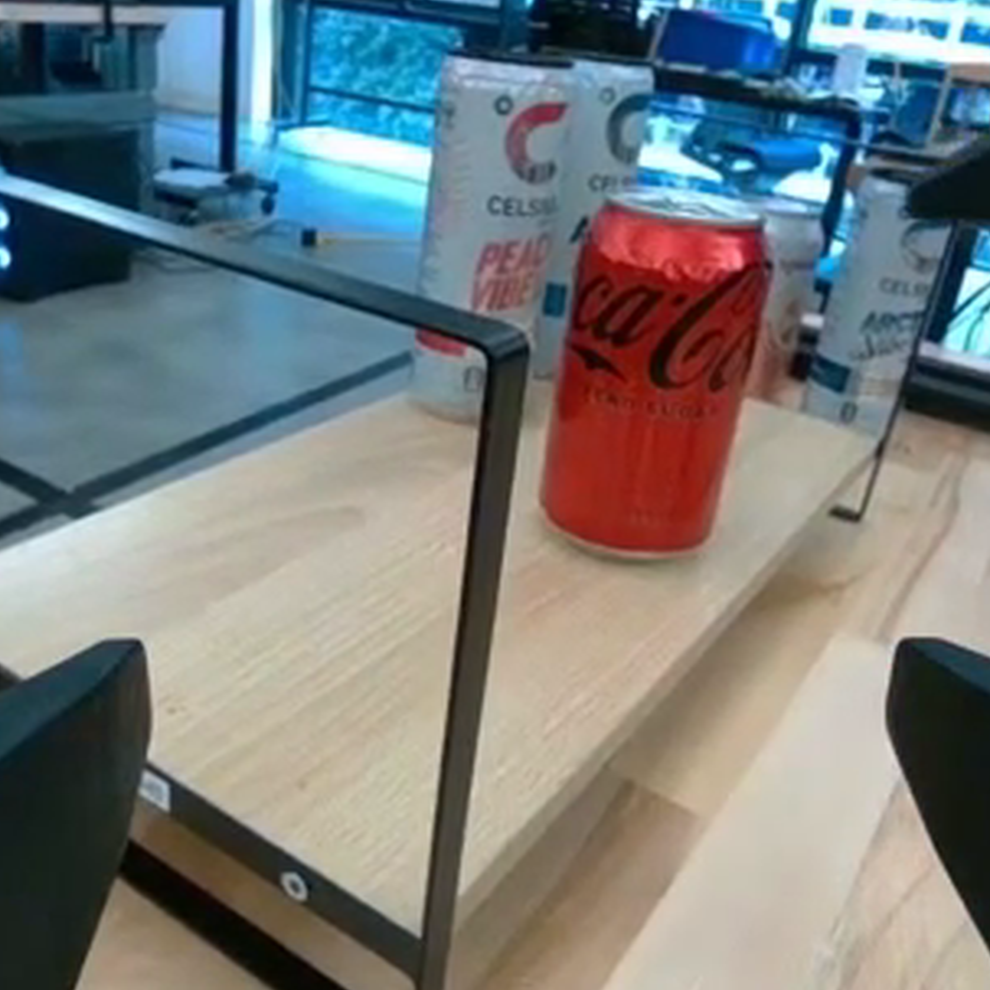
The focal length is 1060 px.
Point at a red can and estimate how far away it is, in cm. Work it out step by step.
Position in the image: (671, 276)
Edge pixels: (621, 554), (689, 195)
Apparent size = sqrt((689 - 621)^2 + (554 - 195)^2) = 365 px
Real size ≈ 13.0 cm
Depth = focal length * real size / apparent size = 1060 * 13.0 / 365 = 37.8 cm
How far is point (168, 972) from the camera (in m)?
0.274
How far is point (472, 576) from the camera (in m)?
0.184
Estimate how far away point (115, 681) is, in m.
0.096
